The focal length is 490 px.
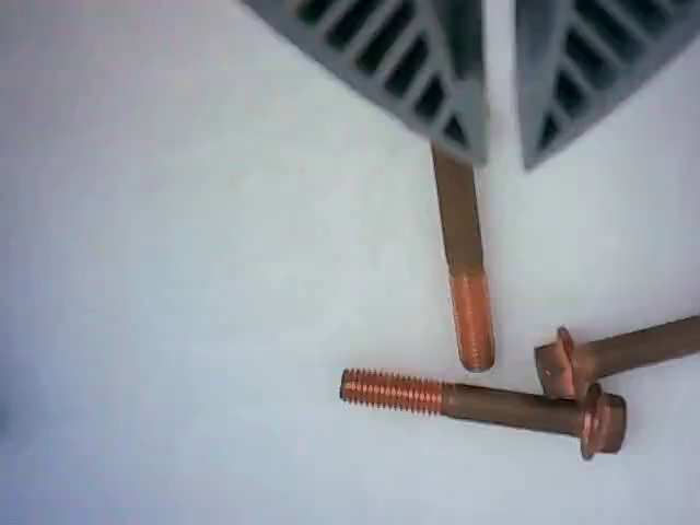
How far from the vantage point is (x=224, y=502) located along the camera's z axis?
230 millimetres

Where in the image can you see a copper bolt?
(464, 264)
